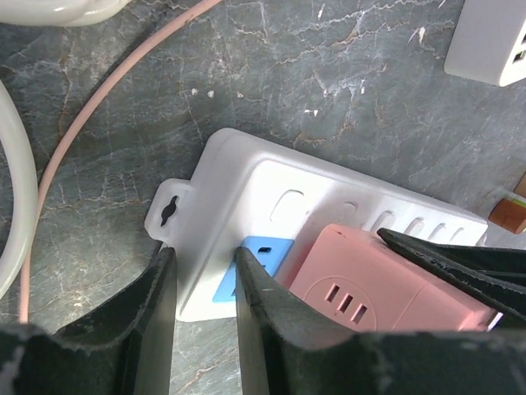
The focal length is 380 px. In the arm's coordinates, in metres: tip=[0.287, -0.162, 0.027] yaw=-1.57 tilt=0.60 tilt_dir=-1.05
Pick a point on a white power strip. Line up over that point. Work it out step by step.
White power strip: pixel (263, 191)
Where the gripper would land: (204, 254)
Offset right in the image ≈ 0.021 m
Offset up in the image ≈ 0.028 m
Image right, in the arm's axes = (cos(yaw), sin(yaw)) = (cos(-1.57), sin(-1.57)) = (0.001, -1.000)
Image up, in the arm's axes = (-sin(yaw), cos(yaw)) = (1.000, 0.001)
Move = offset right × image right + offset up × image up = 0.021 × (0.001, -1.000) + 0.028 × (1.000, 0.001) = (0.028, -0.021) m
New position = tip + move = (0.287, -0.162) + (0.028, -0.021) = (0.315, -0.183) m
Length of the move = √(0.028² + (-0.021)²) = 0.035 m
Already lined up (within 0.02 m)? 0.035 ≥ 0.02, so no
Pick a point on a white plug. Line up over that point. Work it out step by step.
White plug: pixel (508, 28)
Where the gripper would land: (204, 254)
Offset right in the image ≈ 0.171 m
Offset up in the image ≈ 0.070 m
Image right, in the arm's axes = (cos(yaw), sin(yaw)) = (cos(-1.57), sin(-1.57)) = (0.001, -1.000)
Image up, in the arm's axes = (-sin(yaw), cos(yaw)) = (1.000, 0.001)
Move = offset right × image right + offset up × image up = 0.171 × (0.001, -1.000) + 0.070 × (1.000, 0.001) = (0.070, -0.171) m
New position = tip + move = (0.287, -0.162) + (0.070, -0.171) = (0.357, -0.333) m
Length of the move = √(0.070² + (-0.171)²) = 0.185 m
Already lined up (within 0.02 m)? 0.185 ≥ 0.02, so no
